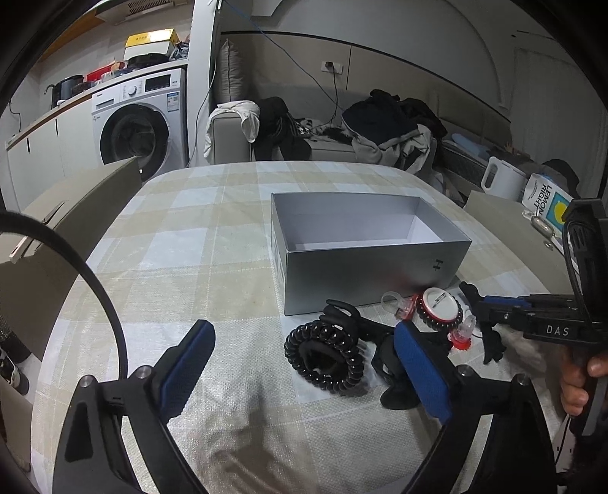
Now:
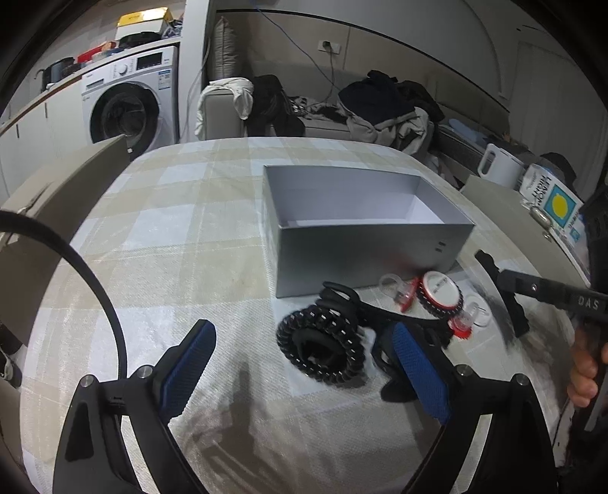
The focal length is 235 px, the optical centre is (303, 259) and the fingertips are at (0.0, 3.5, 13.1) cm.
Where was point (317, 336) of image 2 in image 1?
[320, 346]
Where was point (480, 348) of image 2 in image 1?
[480, 358]
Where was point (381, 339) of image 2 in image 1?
[381, 351]
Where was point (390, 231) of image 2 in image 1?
[391, 252]
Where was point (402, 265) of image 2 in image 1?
[402, 283]
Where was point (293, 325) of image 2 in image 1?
[299, 337]
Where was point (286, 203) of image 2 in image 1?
[293, 227]
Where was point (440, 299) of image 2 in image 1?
[439, 313]
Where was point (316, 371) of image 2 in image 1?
[321, 380]
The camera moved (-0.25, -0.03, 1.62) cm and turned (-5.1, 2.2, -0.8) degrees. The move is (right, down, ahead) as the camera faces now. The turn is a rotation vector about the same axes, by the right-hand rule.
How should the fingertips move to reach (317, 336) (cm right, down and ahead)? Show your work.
In image 1: (320, 346)
Lens distortion: too large to triangulate
Depth ≈ 10.9 cm
Right of the camera = (x − centre x) × depth ÷ focal length = (317 − 303) × 10.9 ÷ 235 = 0.6 cm
Down from the camera = (y − centre y) × depth ÷ focal length = (336 − 259) × 10.9 ÷ 235 = 3.6 cm
Offset = (right, down, depth) − fingertips = (0.6, 3.6, 10.9) − (0.0, 3.5, 13.1) = (0.6, 0.1, -2.2) cm
Is that point where the fingertips would close? yes
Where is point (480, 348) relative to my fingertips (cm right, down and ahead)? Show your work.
In image 1: (480, 358)
Lens distortion: significant, but it mostly cancels in the depth
With the camera's turn undone = (480, 358) rotated by (5.1, -2.2, 0.8) degrees = (460, 334)
Parallax in x = 460 − 480 = -20 px
Pixels from centre = 460 − 303 = 157 px
Depth = (focal length × move right − pixels from centre × move ahead) ÷ parallax = (235 × (-0.25) − 157 × 1.62) ÷ (-20) = (-58.75 − 254.34) ÷ (-20) = -313.09 ÷ (-20) = 15.7 cm
Right of the camera ≈ 16.1 cm
Down from the camera ≈ 8.1 cm
Offset = (right, down, depth) − fingertips = (16.1, 8.1, 15.7) − (0.0, 3.5, 13.1) = (16.1, 4.6, 2.6) cm
Is that point where the fingertips would close? no
